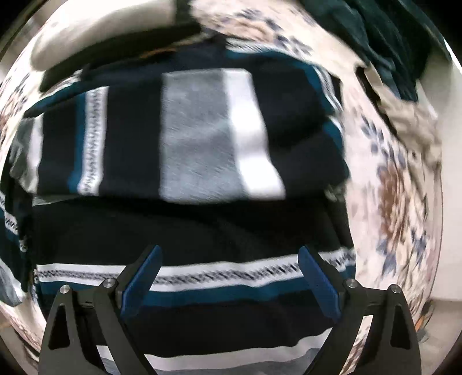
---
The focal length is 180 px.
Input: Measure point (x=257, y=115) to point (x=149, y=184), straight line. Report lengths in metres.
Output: 0.120 m
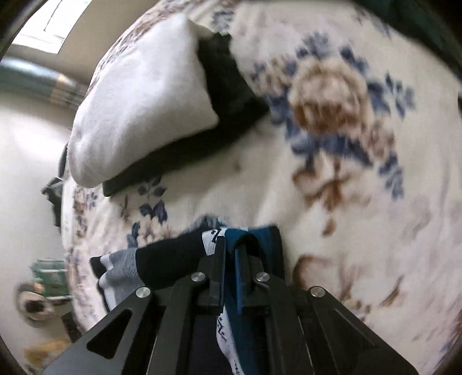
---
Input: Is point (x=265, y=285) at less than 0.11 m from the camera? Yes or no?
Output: yes
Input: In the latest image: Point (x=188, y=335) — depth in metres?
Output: 0.046 m
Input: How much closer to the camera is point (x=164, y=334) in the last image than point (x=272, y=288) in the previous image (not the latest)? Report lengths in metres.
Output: 0.103 m
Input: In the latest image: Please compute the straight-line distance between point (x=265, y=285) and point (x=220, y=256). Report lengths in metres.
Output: 0.032 m
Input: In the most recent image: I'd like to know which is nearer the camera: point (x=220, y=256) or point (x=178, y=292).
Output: point (x=178, y=292)
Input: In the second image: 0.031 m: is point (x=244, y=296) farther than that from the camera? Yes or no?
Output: yes
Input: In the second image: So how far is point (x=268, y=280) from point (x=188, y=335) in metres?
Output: 0.044 m
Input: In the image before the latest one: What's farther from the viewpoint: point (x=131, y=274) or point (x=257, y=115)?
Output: point (x=257, y=115)
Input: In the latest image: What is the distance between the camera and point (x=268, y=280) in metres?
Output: 0.074 m
